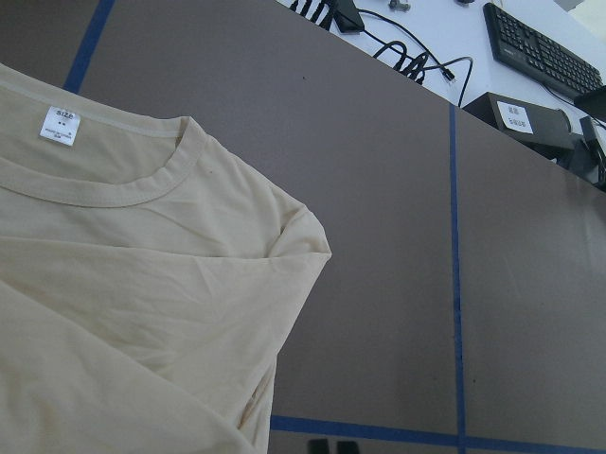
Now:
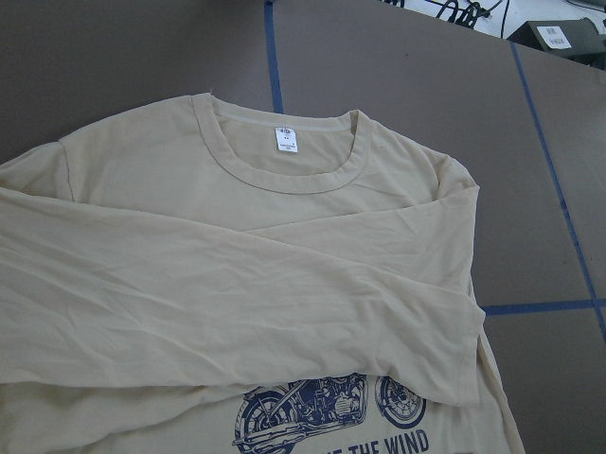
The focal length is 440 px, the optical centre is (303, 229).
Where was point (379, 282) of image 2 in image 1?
[118, 350]
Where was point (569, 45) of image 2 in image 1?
[530, 131]
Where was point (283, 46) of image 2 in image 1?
[118, 17]
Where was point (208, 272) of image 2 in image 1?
out of view
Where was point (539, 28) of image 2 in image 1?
[499, 104]
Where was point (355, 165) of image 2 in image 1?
[159, 184]
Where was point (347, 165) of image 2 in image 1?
[145, 182]
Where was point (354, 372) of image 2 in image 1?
out of view
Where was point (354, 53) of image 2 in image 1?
[225, 54]
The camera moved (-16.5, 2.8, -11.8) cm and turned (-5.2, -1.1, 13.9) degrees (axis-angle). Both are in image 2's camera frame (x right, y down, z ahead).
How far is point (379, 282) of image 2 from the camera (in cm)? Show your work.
In image 1: (118, 350)
Lens distortion: small
With the camera's turn undone = (118, 350) rotated by (5.2, 1.1, -13.9) degrees = (161, 346)
Parallax in x = 161 − 379 = -218 px
Pixels from centre = 161 − 303 = -142 px
Depth = (focal length × move right − pixels from centre × move ahead) ÷ parallax = (440 × (-16.5) − (-142) × (-11.8)) ÷ (-218) = (-7260 − 1675.6) ÷ (-218) = -8935.6 ÷ (-218) = 41.0 cm
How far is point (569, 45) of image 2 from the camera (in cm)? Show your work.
In image 1: (530, 131)
Lens distortion: small
With the camera's turn undone = (530, 131) rotated by (5.2, 1.1, -13.9) degrees = (511, 32)
Parallax in x = 511 − 569 = -58 px
Pixels from centre = 511 − 303 = 208 px
Depth = (focal length × move right − pixels from centre × move ahead) ÷ parallax = (440 × (-16.5) − 208 × (-11.8)) ÷ (-58) = (-7260 − (-2454.4)) ÷ (-58) = -4805.6 ÷ (-58) = 82.9 cm
